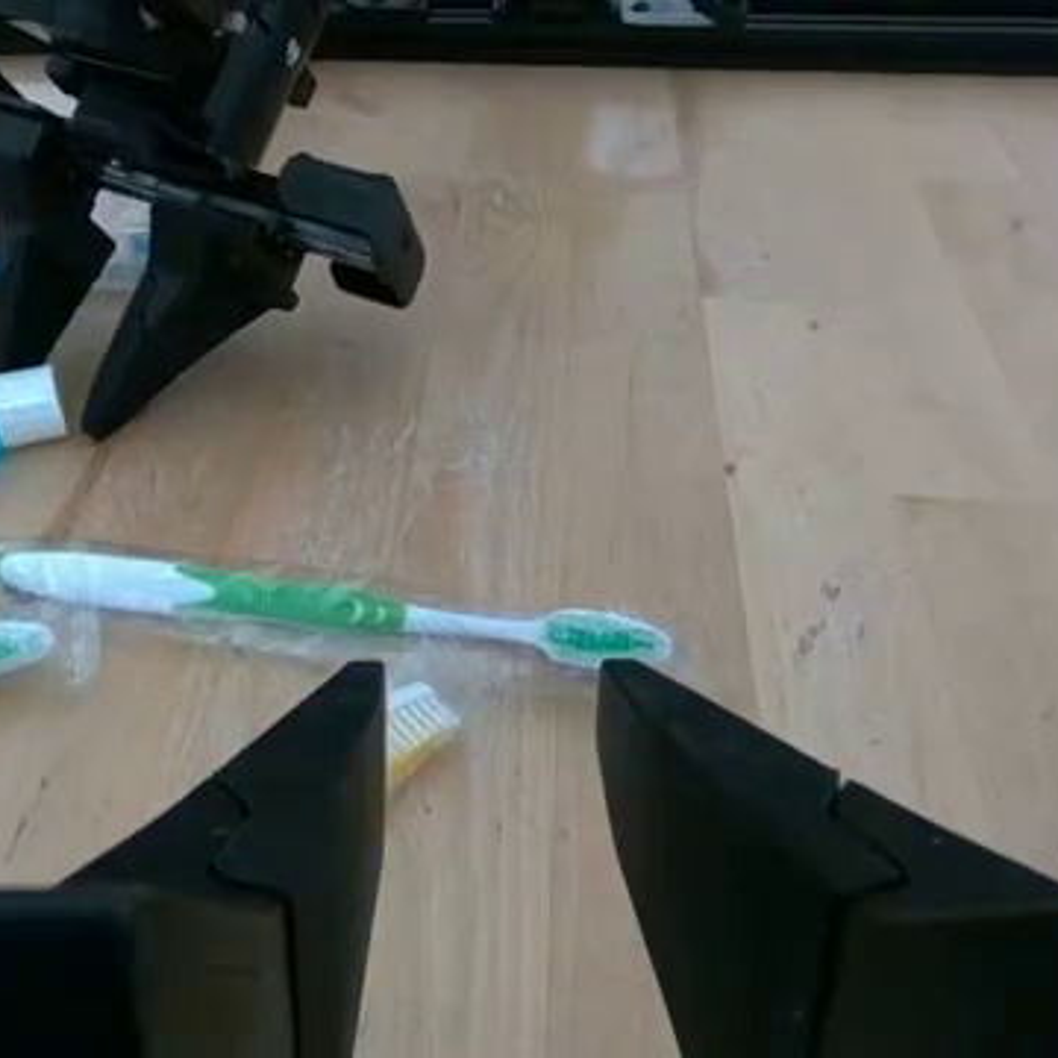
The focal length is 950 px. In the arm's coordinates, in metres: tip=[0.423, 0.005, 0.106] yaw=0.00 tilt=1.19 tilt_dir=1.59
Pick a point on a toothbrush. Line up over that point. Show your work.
Toothbrush: pixel (116, 583)
Going straight down, the gripper lands at: (472, 1032)
Gap right in the image: about -0.088 m
Gap up in the image: about 0.106 m
Image right, in the arm's axes = (cos(yaw), sin(yaw)) = (cos(0.00), sin(0.00)) = (1.000, 0.000)
Image up, in the arm's axes = (-sin(yaw), cos(yaw)) = (0.000, 1.000)
Move = gap right * image right + gap up * image up = -0.088 * (1.000, 0.000) + 0.106 * (0.000, 1.000) = (-0.088, 0.106) m
Target = tip + move = (0.423, 0.005) + (-0.088, 0.106) = (0.335, 0.111) m
Distance to move = sqrt((-0.088)^2 + 0.106^2) = 0.138 m
Lined up to begin with (within 0.02 m)? 0.138 >= 0.02, so no
